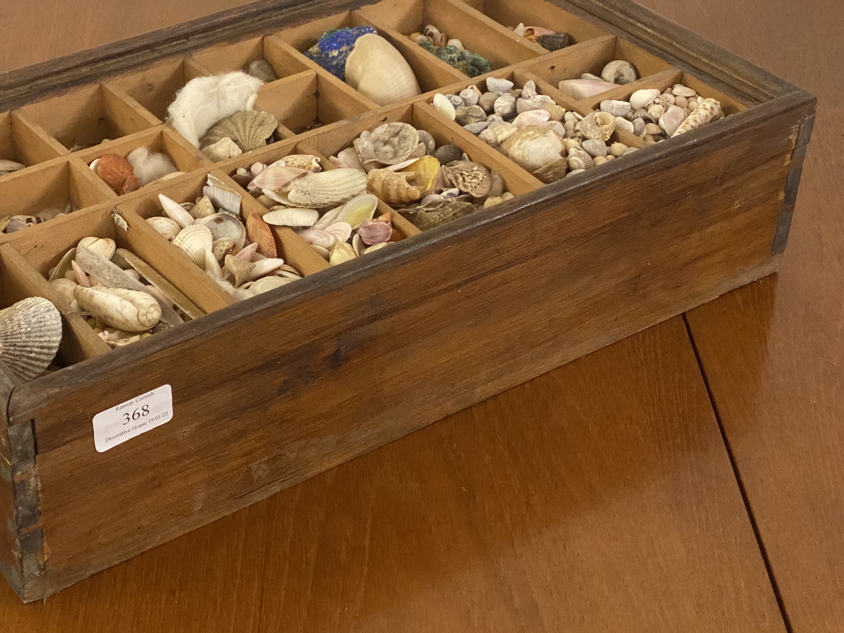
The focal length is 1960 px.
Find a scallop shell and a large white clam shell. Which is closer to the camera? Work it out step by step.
Scallop shell: pixel (25, 335), depth ≈ 103.7 cm
Large white clam shell: pixel (379, 71), depth ≈ 127.0 cm
Comparison: 103.7 < 127.0
Answer: scallop shell
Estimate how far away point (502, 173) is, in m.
1.18
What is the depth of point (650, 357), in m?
1.20
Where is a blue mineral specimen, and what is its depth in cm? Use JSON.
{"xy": [335, 48], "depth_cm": 129.8}
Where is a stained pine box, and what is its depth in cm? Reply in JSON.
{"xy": [294, 333], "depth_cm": 104.0}
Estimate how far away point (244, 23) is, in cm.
130.7
